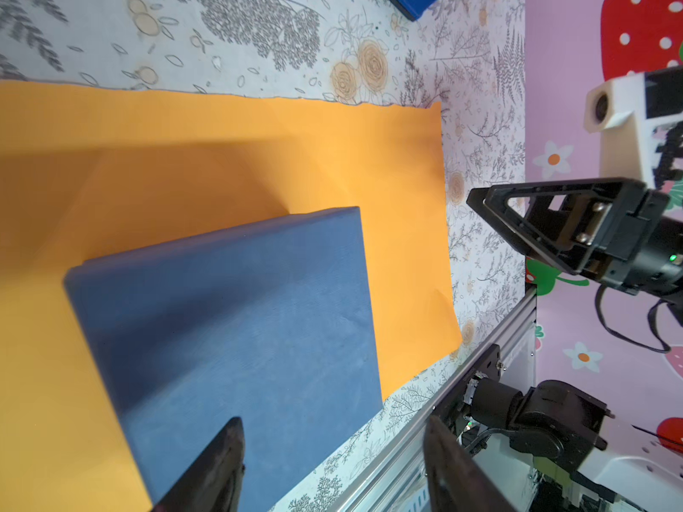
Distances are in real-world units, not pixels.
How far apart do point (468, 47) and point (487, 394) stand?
43.5 cm

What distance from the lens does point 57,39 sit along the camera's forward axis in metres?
0.135

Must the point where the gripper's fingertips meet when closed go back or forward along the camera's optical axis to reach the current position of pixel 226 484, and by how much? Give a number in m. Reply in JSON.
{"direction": "back", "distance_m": 0.018}

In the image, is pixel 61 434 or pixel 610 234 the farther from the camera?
pixel 610 234

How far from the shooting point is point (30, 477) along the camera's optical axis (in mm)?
134

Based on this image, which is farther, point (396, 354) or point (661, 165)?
point (396, 354)

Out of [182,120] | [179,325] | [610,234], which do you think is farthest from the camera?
[610,234]

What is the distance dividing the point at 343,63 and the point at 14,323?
263mm

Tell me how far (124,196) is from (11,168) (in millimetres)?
42

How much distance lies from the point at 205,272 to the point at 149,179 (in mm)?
86

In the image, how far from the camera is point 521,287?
1.896 ft

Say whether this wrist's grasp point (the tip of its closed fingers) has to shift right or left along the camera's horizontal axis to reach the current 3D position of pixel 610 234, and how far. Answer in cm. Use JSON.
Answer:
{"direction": "right", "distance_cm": 18.7}

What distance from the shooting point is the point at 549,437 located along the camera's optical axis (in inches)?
13.15

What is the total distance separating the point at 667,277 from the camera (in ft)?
0.723

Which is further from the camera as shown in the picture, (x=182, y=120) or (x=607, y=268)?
(x=607, y=268)

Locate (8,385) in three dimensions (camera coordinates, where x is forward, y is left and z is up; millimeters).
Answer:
(128, 157, -57)

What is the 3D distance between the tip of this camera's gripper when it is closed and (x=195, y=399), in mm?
61

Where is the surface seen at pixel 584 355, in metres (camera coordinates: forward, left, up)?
(0.602, -0.507, -0.195)

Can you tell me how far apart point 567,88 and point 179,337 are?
0.665 m

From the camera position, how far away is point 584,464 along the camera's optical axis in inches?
12.76

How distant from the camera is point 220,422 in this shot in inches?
4.75

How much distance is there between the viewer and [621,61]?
0.456m

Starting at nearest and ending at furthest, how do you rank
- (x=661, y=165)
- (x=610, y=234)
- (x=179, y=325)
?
(x=179, y=325) < (x=610, y=234) < (x=661, y=165)

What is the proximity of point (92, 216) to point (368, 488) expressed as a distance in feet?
1.138

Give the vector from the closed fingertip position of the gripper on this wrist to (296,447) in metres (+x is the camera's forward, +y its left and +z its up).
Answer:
(0.057, 0.021, -0.041)

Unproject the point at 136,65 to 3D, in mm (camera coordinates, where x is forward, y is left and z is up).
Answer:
(154, 110, 95)

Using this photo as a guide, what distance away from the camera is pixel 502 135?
1.502ft
